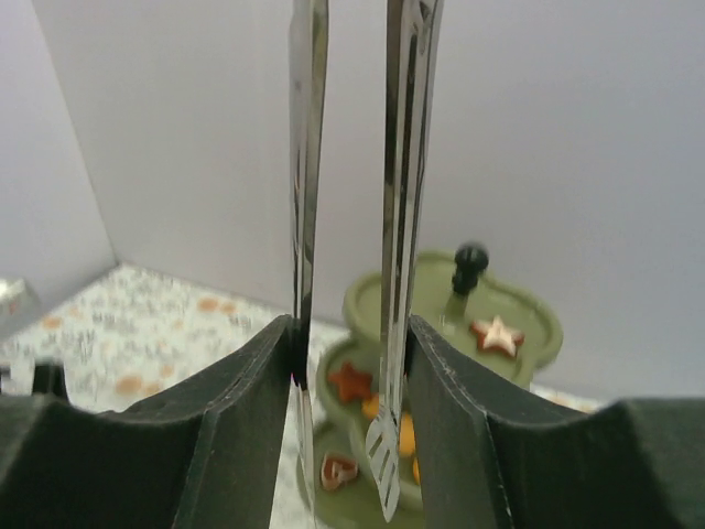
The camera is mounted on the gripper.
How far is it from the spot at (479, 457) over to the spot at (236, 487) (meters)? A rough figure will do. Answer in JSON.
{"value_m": 0.04}
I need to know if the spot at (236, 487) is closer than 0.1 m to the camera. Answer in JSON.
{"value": true}
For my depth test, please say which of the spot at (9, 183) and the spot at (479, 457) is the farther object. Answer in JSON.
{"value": "spot at (9, 183)"}
